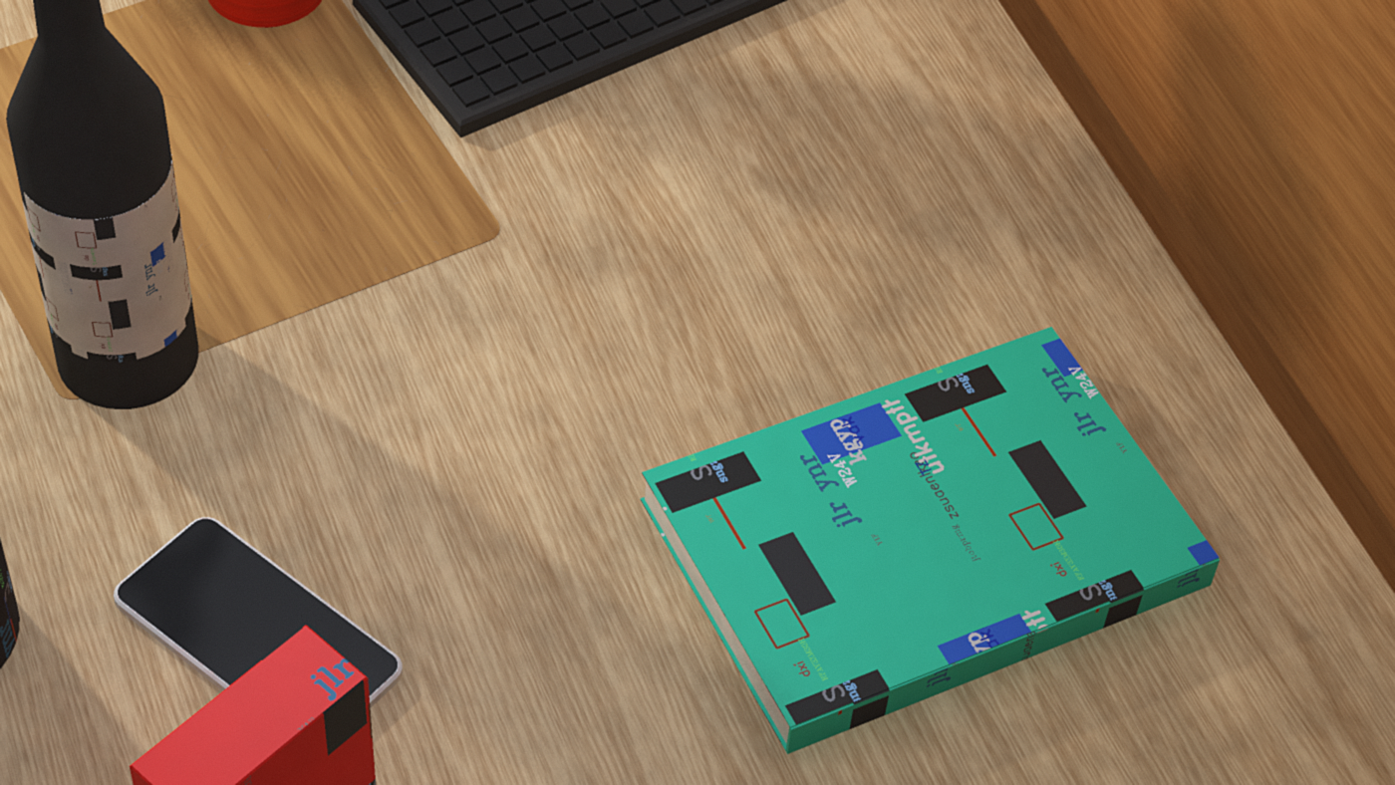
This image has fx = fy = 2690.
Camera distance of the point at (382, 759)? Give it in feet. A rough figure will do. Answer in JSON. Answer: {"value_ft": 4}
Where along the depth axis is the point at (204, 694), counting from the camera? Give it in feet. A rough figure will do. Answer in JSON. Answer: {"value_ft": 4}
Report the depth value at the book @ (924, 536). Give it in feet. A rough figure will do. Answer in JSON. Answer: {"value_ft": 5}
